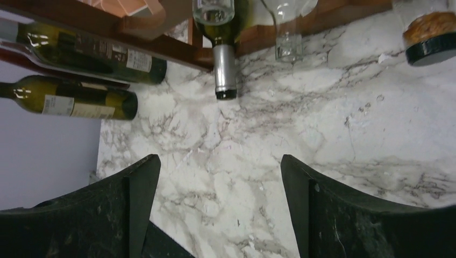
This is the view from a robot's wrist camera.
### Using pixel coordinates with the origin at the top-left corner, does the wine bottle located at x=46, y=95 have a larger x value than the black cap located at x=429, y=52?
(A) no
(B) yes
(A) no

### Which side edge of the image is the wine bottle located at x=46, y=95 not nearer to than the black cap located at x=429, y=52, left or right?
(A) left
(B) right
(B) right

### A rope from the camera is just long enough to reach the wine bottle located at x=46, y=95. Would it reach the black cap located at x=429, y=52 too?
(A) yes
(B) no
(A) yes

